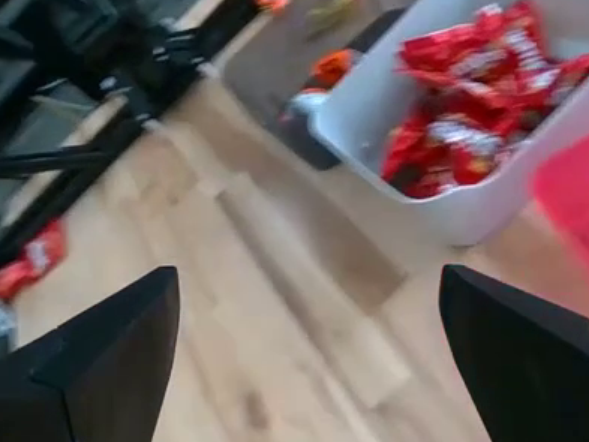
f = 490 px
As for the spot at (215, 194) and the spot at (337, 424), the farther away is the spot at (215, 194).
The camera sees the spot at (260, 399) at a depth of 0.373 meters.
The distance from the camera to the spot at (304, 223) is 0.434 meters.
